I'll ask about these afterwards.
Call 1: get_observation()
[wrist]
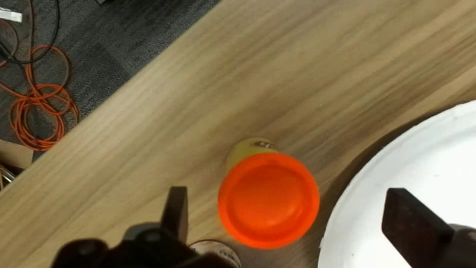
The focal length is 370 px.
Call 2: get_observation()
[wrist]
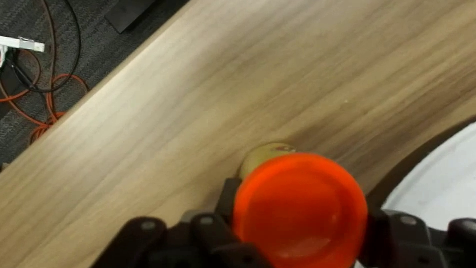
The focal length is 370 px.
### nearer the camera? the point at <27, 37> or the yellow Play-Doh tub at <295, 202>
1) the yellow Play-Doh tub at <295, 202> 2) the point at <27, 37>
1

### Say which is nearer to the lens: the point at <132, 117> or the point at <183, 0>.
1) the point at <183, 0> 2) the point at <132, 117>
2

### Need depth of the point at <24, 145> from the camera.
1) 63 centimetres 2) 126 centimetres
2

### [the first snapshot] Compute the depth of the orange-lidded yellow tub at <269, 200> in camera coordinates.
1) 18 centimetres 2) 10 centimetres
1

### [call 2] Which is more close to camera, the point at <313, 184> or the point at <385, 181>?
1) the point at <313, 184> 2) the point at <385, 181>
1

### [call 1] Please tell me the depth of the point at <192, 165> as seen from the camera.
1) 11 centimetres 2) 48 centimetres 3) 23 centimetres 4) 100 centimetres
3

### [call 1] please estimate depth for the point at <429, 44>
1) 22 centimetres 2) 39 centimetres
1

